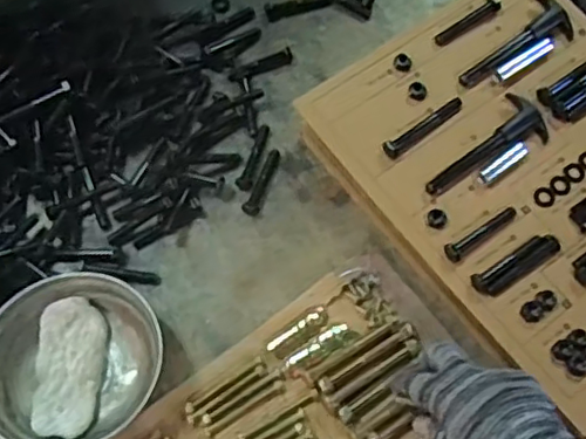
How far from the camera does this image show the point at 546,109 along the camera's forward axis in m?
0.69

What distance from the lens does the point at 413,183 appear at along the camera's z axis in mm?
660

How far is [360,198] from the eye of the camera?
2.252ft

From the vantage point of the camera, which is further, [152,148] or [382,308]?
[152,148]

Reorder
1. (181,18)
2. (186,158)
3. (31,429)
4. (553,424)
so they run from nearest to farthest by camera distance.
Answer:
(553,424), (31,429), (186,158), (181,18)

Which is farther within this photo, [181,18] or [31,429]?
[181,18]

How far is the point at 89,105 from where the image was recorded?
2.317ft

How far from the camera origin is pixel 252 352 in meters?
0.64

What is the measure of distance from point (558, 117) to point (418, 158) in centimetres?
14.7

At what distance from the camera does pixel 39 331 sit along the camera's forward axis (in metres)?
0.64

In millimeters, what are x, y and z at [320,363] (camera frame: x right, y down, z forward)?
(24, 126, 626)

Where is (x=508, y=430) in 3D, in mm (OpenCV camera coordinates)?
(153, 151, 506)

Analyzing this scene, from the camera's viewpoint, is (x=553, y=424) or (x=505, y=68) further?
(x=505, y=68)

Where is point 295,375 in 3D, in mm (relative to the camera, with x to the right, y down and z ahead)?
(3, 136, 626)

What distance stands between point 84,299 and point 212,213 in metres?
0.14

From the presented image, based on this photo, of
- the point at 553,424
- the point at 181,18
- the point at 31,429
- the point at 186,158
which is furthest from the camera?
the point at 181,18

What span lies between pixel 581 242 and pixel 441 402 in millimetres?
211

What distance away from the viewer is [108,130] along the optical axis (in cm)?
71.9

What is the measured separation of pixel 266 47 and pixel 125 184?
0.721 feet

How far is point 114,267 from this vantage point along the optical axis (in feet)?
2.23

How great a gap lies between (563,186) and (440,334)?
0.18 m

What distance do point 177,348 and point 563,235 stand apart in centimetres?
36.1

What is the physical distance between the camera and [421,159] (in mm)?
670
